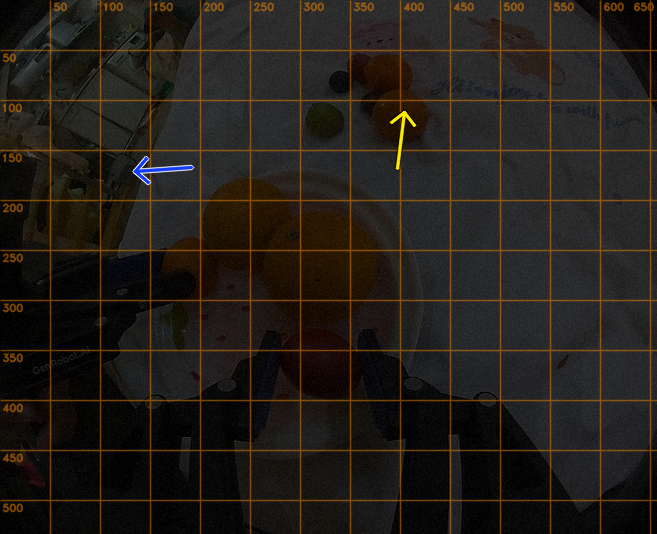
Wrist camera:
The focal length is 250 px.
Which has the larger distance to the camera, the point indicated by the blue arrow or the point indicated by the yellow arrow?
the point indicated by the blue arrow
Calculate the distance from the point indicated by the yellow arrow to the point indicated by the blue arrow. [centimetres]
195 cm
